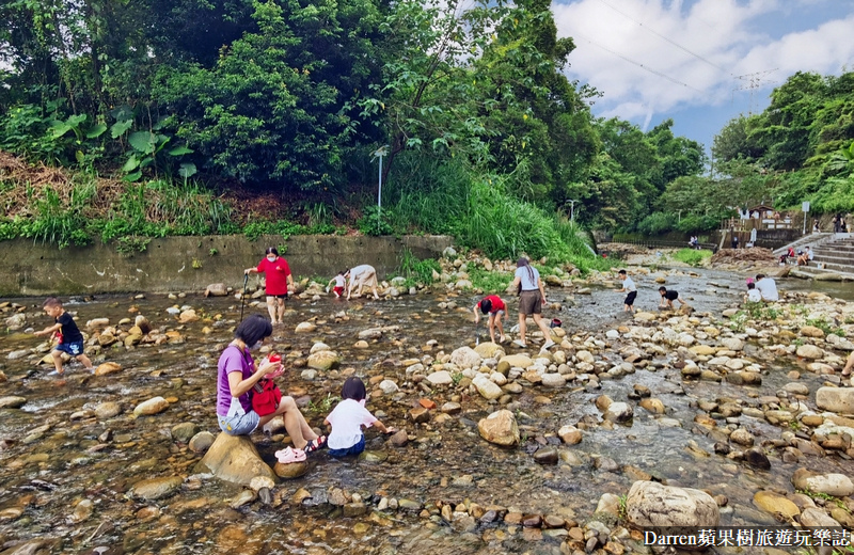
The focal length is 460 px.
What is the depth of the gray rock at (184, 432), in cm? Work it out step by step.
Edge pixels: (170, 430), (198, 430)
Physical size ≈ 27.0 cm
Size in the image = 198 − 170 = 28 px
Depth = focal length × physical size ÷ size in the image = 460 × 27.0 ÷ 28 = 443.6 cm
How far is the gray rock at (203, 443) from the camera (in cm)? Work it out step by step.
Edge pixels: (188, 442), (213, 442)
Physical size ≈ 23.1 cm
Size in the image = 213 − 188 = 25 px
Depth = focal length × physical size ÷ size in the image = 460 × 23.1 ÷ 25 = 425.0 cm
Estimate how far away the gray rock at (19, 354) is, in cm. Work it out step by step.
Edge pixels: (6, 357), (31, 351)
Physical size ≈ 38.8 cm
Size in the image = √((31 − 6)² + (357 − 351)²) = 26 px
Depth = focal length × physical size ÷ size in the image = 460 × 38.8 ÷ 26 = 686.5 cm
